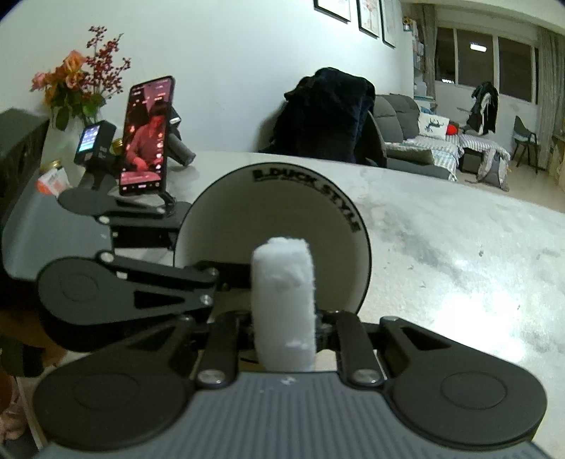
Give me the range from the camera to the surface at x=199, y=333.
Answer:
0.083 m.
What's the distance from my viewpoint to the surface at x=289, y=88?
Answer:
1.260 m.
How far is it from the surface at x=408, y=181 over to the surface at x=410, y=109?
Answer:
2.741 m.
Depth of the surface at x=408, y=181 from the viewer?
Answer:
0.414 m.
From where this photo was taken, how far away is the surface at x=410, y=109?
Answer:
2.514 m.
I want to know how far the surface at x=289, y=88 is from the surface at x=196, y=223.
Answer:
1.362 m.
